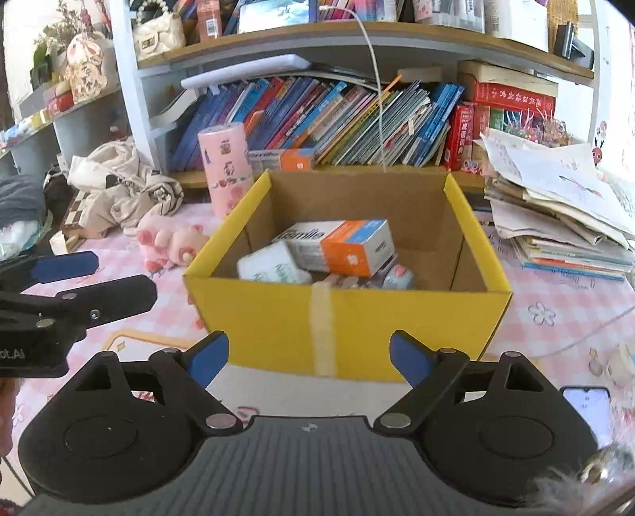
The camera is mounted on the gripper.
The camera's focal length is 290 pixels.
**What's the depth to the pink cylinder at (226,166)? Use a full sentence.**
The estimated depth of the pink cylinder at (226,166) from the camera is 460 mm.

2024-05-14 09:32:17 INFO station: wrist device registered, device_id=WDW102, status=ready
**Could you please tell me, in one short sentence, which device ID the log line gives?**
The device ID in the log line is WDW102.

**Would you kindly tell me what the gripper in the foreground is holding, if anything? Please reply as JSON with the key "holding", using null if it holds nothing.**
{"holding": null}

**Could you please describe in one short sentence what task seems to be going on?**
Small items seem to be getting packed into or taken out of an open box on a desk.

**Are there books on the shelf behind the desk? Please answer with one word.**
Yes

